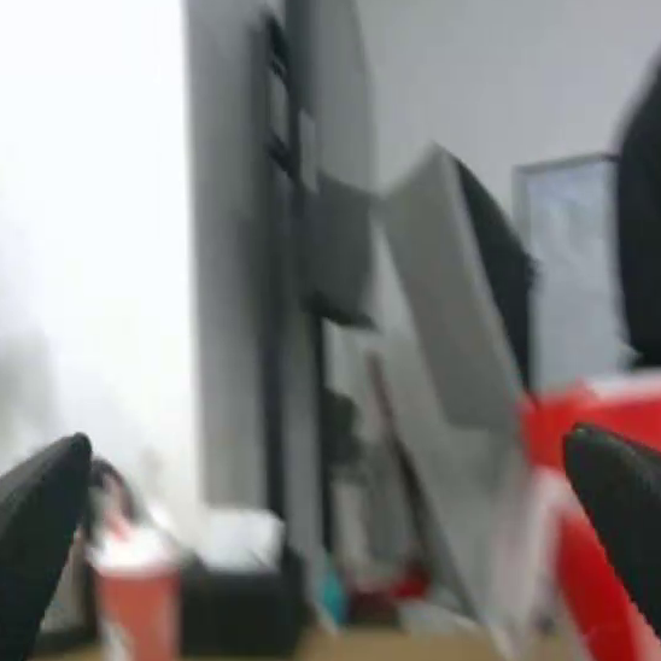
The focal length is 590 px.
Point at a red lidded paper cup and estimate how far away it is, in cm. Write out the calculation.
Location: (139, 655)
Edge pixels: (105, 654), (177, 654)
Size in pixels = 177 - 105 = 72 px
Actual size ≈ 7.2 cm
Depth = focal length · actual size / size in pixels = 590 · 7.2 / 72 = 59.0 cm
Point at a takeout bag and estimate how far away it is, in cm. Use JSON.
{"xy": [604, 619], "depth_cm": 41.0}
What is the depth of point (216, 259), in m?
1.056
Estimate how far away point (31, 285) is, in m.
1.048
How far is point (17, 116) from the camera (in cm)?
104.5
